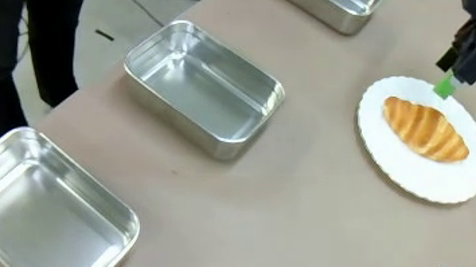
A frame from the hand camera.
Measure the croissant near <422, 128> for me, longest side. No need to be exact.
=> ~13 centimetres
